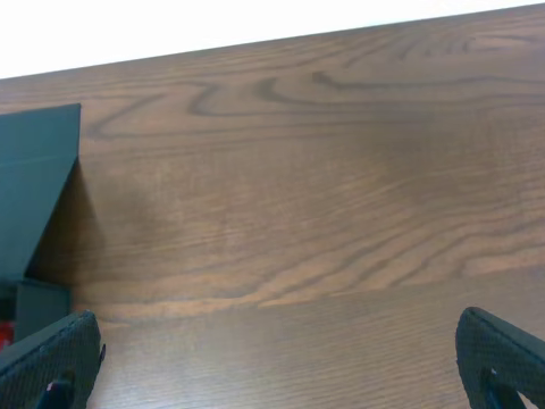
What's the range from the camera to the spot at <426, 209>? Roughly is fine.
42 centimetres
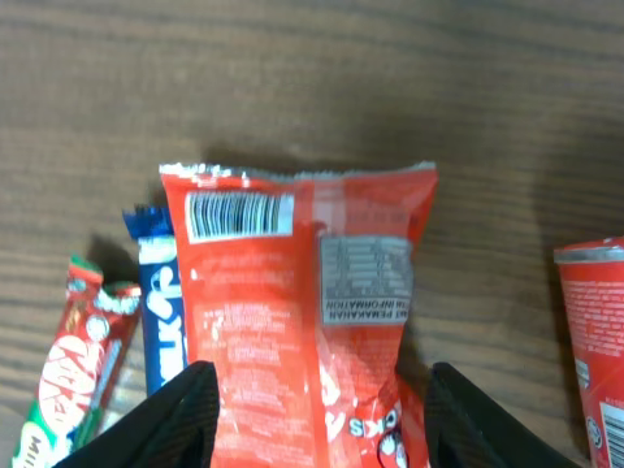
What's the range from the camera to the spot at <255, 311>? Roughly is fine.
14 centimetres
